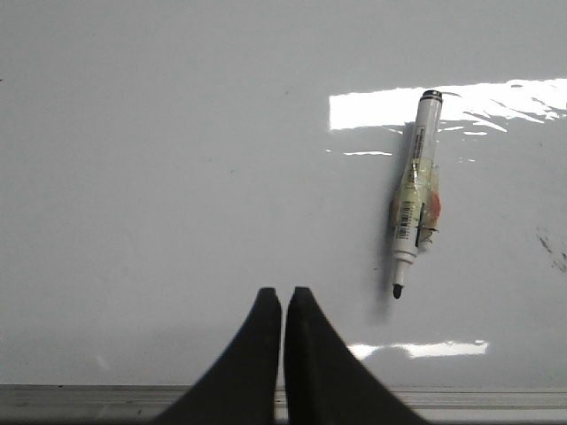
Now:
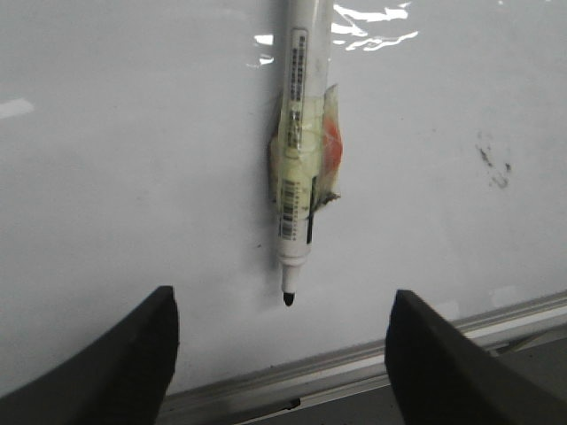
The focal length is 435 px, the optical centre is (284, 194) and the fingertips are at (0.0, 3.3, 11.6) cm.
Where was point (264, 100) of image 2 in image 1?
[391, 176]
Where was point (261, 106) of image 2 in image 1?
[389, 179]
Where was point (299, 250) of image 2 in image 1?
[410, 247]
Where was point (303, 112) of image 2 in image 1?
[419, 163]
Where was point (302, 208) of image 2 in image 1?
[414, 219]
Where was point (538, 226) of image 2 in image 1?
out of view
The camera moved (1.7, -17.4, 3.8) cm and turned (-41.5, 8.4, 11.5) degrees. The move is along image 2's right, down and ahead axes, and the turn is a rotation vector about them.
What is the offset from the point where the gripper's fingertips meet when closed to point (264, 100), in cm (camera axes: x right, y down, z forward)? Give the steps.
Same point in image 1: (391, 176)
Lens distortion: small
Corrected for the turn = (391, 176) rotated by (41.5, -8.4, -11.5) degrees = (303, -242)
Shift in y = -242 - 100 = -342 px
Pixels from centre = -242 - 194 = -436 px
Depth = (focal length · move down - pixels from centre · move ahead) / shift = (435 · (-17.4) - (-436) · 3.8) / (-342) = (-7569 - (-1656.8)) / (-342) = -5912.2 / (-342) = 17.3 cm
Right of the camera = (x - centre x) · depth / focal length = (264 - 284) · 17.3 / 435 = -0.8 cm
Down from the camera = (y - centre y) · depth / focal length = (100 - 194) · 17.3 / 435 = -3.7 cm
From the fingertips = (right, down, depth) - fingertips = (-0.8, -3.7, 17.3) - (0.0, 3.3, 11.6) = (-0.8, -7.0, 5.7) cm
Between the fingers? no
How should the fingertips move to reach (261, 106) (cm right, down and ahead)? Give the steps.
Same point in image 1: (389, 179)
Lens distortion: small
Corrected for the turn = (389, 179) rotated by (41.5, -8.4, -11.5) degrees = (301, -235)
Shift in y = -235 - 106 = -341 px
Pixels from centre = -235 - 194 = -429 px
Depth = (focal length · move down - pixels from centre · move ahead) / shift = (435 · (-17.4) - (-429) · 3.8) / (-341) = (-7569 - (-1630.2)) / (-341) = -5938.8 / (-341) = 17.4 cm
Right of the camera = (x - centre x) · depth / focal length = (261 - 284) · 17.4 / 435 = -0.9 cm
Down from the camera = (y - centre y) · depth / focal length = (106 - 194) · 17.4 / 435 = -3.5 cm
From the fingertips = (right, down, depth) - fingertips = (-0.9, -3.5, 17.4) - (0.0, 3.3, 11.6) = (-0.9, -6.8, 5.8) cm
Between the fingers? no
